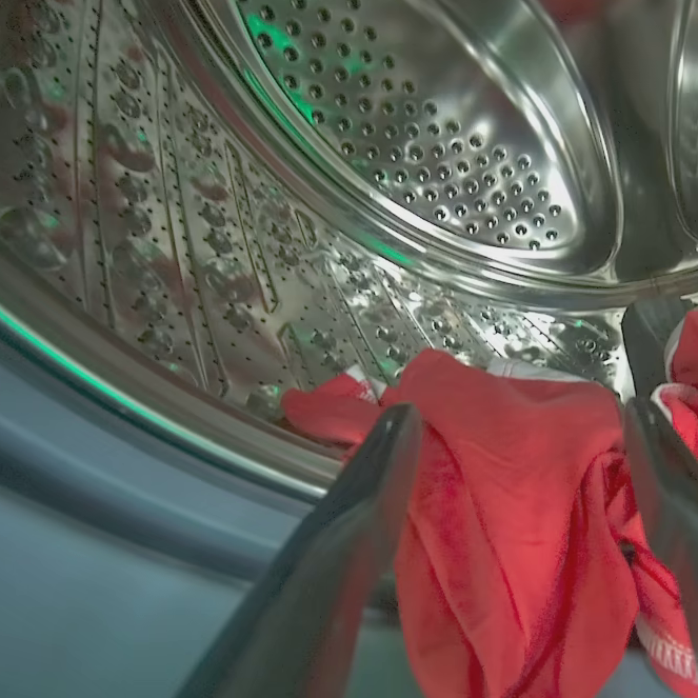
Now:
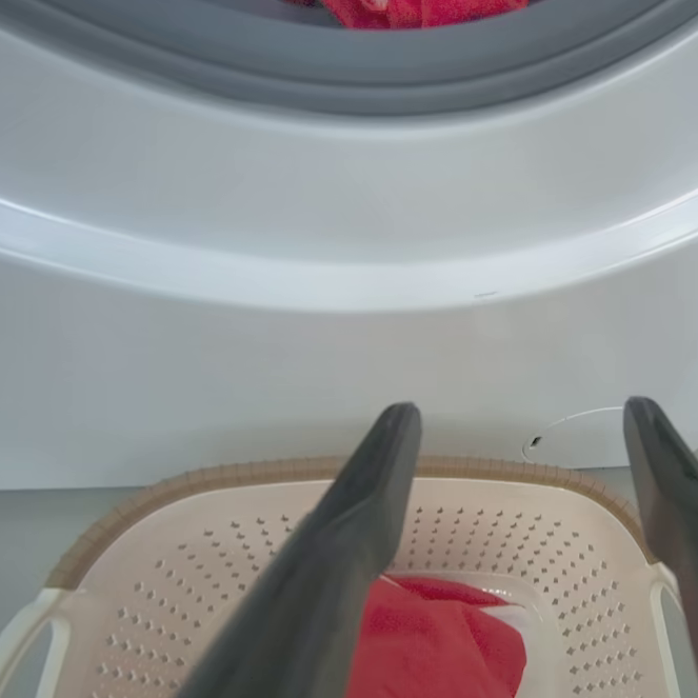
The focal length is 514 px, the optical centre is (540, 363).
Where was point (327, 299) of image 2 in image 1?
out of view
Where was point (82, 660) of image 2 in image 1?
out of view
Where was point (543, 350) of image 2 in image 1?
out of view
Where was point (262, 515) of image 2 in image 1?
out of view
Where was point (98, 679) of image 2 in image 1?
out of view
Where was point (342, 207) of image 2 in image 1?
out of view
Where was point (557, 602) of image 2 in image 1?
out of view
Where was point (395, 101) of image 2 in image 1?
out of view
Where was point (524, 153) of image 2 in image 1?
out of view
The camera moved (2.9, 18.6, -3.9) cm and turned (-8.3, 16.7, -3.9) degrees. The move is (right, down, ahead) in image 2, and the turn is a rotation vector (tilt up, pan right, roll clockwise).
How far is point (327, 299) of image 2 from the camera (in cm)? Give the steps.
Same point in image 1: out of view, so can't triangulate
Depth by eye: about 21.9 cm
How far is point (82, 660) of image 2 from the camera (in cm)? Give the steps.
Same point in image 1: out of view, so can't triangulate
Depth by eye: about 21.1 cm
